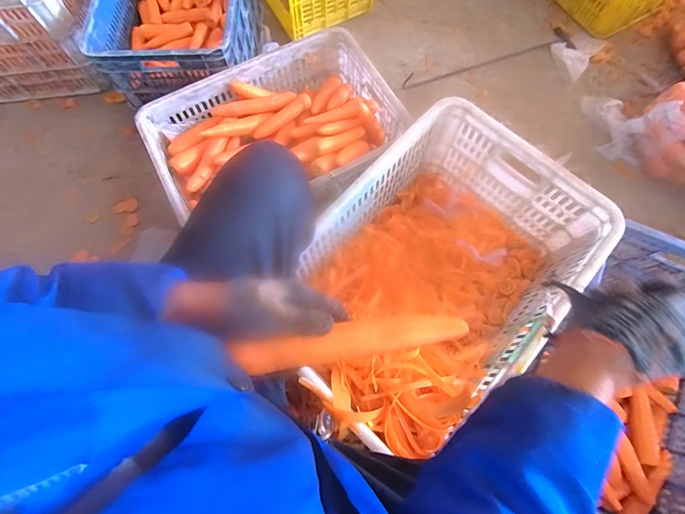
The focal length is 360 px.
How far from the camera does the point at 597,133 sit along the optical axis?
3.596 feet

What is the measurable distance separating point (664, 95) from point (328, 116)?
92.6 centimetres

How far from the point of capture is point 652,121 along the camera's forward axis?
0.992 meters

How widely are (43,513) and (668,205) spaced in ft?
4.656

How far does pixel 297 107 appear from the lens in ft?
2.768

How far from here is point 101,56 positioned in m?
0.855

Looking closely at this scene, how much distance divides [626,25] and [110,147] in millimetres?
1726

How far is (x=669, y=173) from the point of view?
3.225 feet

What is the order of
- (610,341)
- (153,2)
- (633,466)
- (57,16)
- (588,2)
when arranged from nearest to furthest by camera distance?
(610,341) → (633,466) → (57,16) → (153,2) → (588,2)

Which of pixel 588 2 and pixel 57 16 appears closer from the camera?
pixel 57 16

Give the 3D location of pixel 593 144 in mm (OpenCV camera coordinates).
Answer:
(755, -338, 1088)

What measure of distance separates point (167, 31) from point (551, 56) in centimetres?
119.5

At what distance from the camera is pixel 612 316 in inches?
12.33

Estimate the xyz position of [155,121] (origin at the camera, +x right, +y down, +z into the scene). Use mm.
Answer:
(-425, -307, 823)

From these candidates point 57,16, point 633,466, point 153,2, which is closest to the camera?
point 633,466

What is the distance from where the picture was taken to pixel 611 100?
113.5 cm

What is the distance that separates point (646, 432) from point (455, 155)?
2.359 ft

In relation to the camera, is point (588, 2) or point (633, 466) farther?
point (588, 2)

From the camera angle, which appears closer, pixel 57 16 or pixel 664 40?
pixel 57 16

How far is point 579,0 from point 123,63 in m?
1.423

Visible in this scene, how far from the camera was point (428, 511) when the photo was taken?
0.290m

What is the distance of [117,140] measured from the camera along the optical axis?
1093 millimetres

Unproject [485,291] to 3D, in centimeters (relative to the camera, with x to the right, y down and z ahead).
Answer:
(31.7, 7.6, 80.5)
